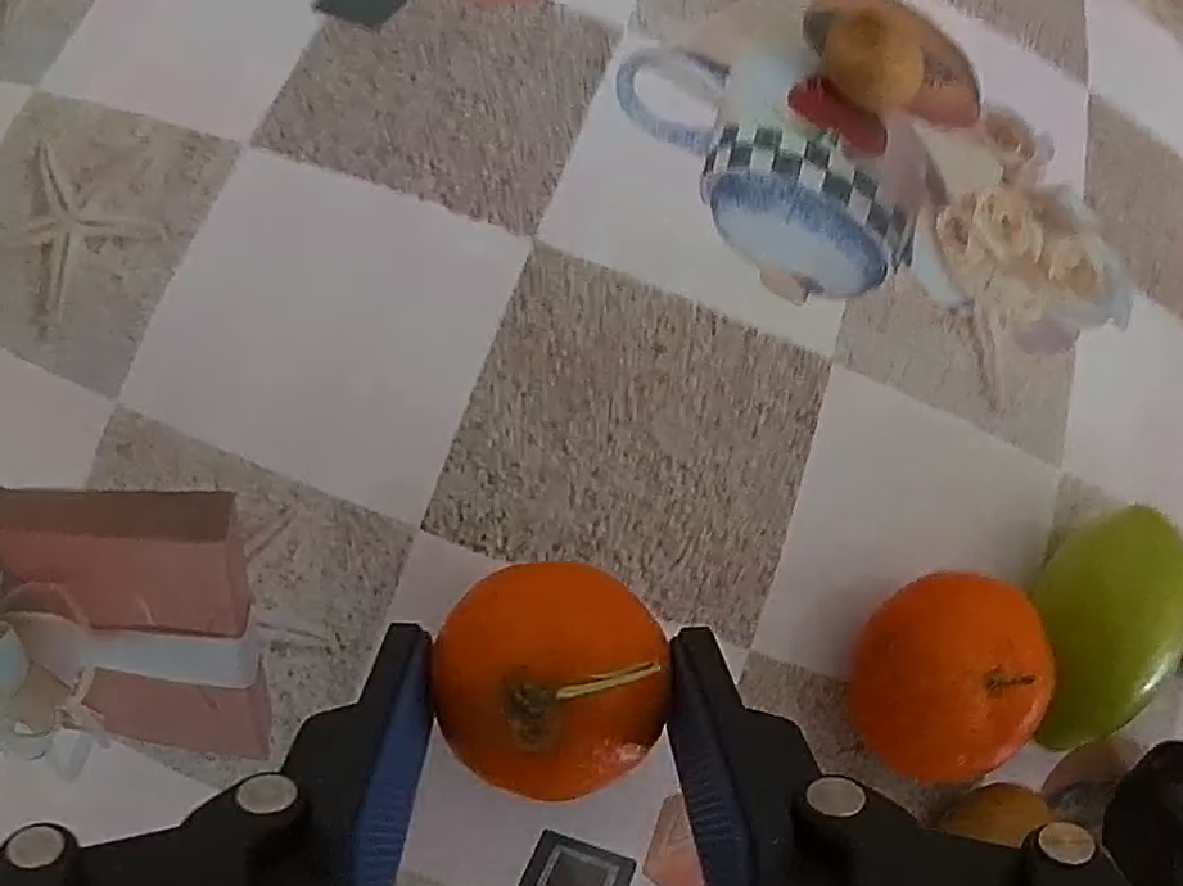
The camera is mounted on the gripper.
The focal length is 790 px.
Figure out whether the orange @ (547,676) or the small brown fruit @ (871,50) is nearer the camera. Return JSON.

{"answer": "orange"}

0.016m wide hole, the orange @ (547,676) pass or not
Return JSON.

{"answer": false}

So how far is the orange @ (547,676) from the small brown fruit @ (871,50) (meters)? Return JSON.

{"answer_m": 0.148}

